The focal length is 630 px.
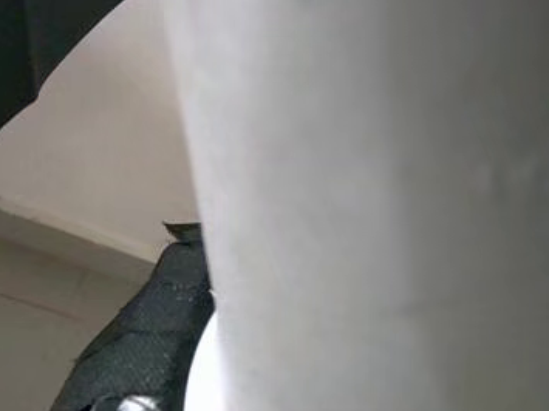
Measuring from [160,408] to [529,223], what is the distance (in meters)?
0.040

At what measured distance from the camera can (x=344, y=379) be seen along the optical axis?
0.059 metres

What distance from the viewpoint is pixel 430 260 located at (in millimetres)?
51

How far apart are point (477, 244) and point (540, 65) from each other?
1.5 cm

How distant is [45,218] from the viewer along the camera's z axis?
918mm

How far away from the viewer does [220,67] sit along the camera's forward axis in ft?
0.212

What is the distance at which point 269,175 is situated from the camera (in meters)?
0.064

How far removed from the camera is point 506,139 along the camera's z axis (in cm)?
4.6

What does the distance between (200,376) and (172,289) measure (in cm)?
1.3

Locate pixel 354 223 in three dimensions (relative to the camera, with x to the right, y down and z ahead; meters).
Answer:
(0.007, 0.002, 0.057)

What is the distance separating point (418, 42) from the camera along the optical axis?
52mm

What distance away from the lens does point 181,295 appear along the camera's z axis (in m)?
0.075

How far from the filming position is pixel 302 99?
0.193ft

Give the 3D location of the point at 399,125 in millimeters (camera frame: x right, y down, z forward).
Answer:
(11, -7, 56)

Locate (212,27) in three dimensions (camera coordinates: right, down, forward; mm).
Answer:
(-6, -18, 64)
